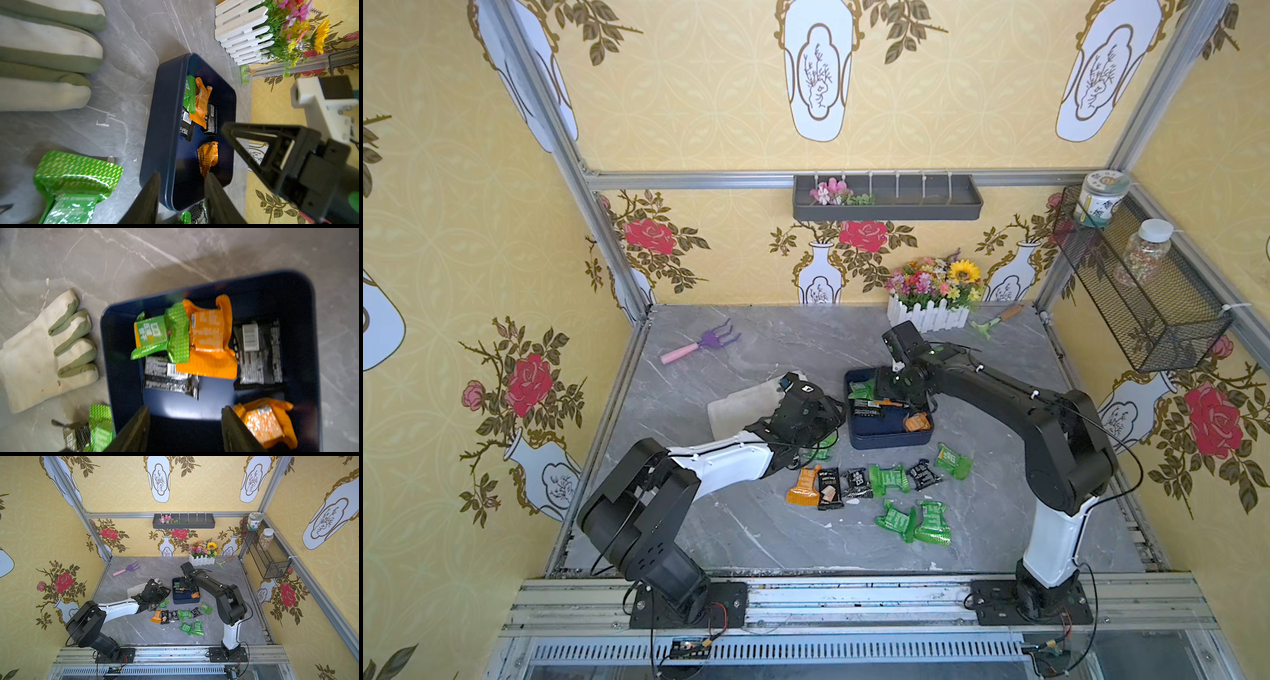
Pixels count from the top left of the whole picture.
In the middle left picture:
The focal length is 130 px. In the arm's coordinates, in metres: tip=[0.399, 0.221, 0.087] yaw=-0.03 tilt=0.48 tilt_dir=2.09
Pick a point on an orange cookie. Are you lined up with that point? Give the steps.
Orange cookie: at (266, 422)
Spot straight below the gripper: (196, 380)
Error right in the image: about 0.076 m
Error up in the image: about -0.031 m
Image right, in the arm's axes = (cos(yaw), sin(yaw)) = (cos(-0.03), sin(-0.03)) = (1.000, -0.030)
Image up, in the arm's axes = (-sin(yaw), cos(yaw)) = (0.030, 1.000)
Move = error right * image right + error up * image up = 0.076 * (1.000, -0.030) + (-0.031) * (0.030, 1.000) = (0.075, -0.033) m
New position = tip + move = (0.399, 0.221) + (0.075, -0.033) = (0.474, 0.188) m
Length of the move = sqrt(0.075^2 + (-0.033)^2) = 0.082 m
Lined up (within 0.02 m)? 0.082 >= 0.02, so no
